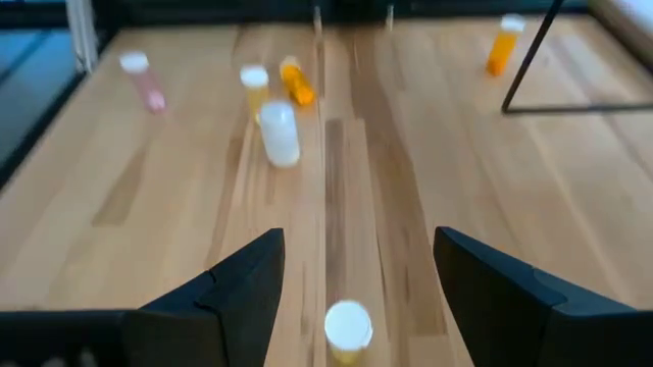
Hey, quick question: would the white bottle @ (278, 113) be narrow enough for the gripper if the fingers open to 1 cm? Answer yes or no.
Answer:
no
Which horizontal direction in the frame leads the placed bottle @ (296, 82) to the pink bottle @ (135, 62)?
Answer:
left
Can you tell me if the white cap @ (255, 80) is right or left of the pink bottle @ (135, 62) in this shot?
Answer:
right
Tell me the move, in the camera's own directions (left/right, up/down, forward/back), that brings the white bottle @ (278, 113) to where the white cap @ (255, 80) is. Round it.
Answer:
left: 3 cm, up: 4 cm, forward: 3 cm
